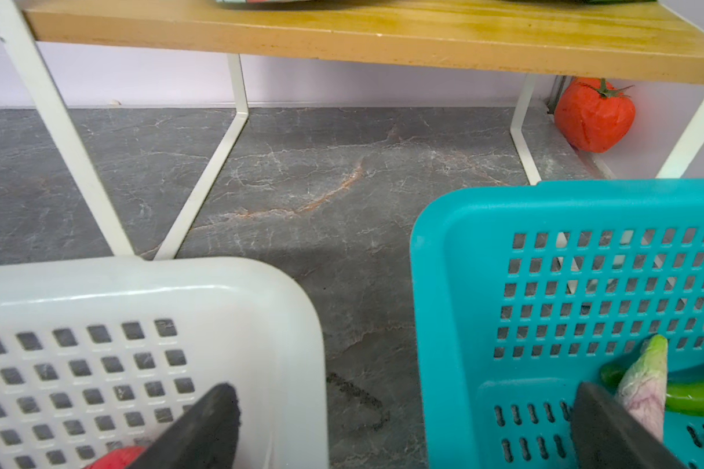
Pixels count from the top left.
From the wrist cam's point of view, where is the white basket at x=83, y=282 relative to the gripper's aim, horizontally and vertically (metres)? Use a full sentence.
The sideways and vertical offset from the gripper's axis to the white basket at x=83, y=282 is 0.105 m to the left and 0.002 m up.

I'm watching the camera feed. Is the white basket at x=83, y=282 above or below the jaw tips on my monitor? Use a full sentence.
In the photo, the white basket at x=83, y=282 is above the jaw tips.

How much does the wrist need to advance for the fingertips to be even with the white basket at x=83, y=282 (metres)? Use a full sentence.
Projected onto the approach axis, the distance from the fingertips to the white basket at x=83, y=282 comes to 0.041 m.

